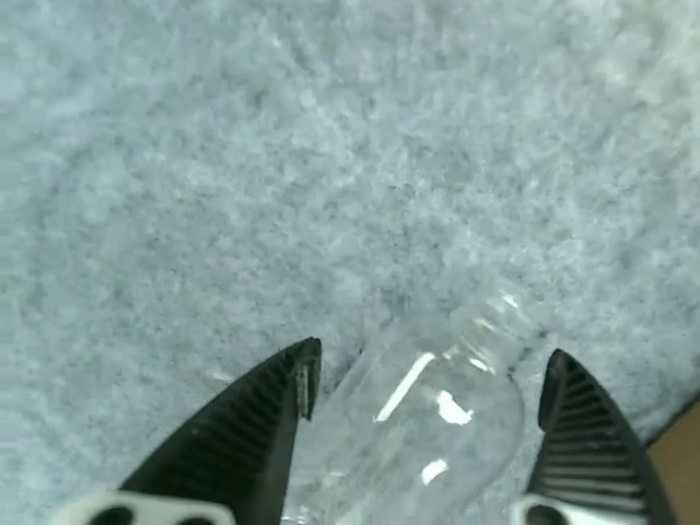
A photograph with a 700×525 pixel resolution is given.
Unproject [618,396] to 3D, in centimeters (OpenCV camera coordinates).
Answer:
(7.4, 3.8, 14.2)

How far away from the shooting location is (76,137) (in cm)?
11.5

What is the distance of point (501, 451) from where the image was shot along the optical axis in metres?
0.15

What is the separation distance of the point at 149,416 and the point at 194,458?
2.82 inches

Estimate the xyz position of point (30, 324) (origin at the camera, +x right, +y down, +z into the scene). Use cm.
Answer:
(-9.0, 1.7, 13.4)

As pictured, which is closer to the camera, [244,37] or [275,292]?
[244,37]

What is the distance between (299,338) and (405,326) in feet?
0.10

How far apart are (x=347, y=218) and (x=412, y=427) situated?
6.1cm

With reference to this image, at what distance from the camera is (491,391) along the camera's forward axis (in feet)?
0.46

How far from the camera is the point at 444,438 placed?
0.14 m

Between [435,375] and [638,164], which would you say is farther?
[435,375]

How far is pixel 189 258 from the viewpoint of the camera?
4.98 inches

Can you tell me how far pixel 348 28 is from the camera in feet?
0.35

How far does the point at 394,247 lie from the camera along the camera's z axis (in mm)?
125

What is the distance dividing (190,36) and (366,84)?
0.04 metres

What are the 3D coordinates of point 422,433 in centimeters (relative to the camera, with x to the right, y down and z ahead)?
(1.7, 4.8, 13.8)

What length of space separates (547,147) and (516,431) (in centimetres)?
8.2

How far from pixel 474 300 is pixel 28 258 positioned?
0.12m

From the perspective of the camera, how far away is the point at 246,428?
94mm

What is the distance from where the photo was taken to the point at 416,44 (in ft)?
0.35
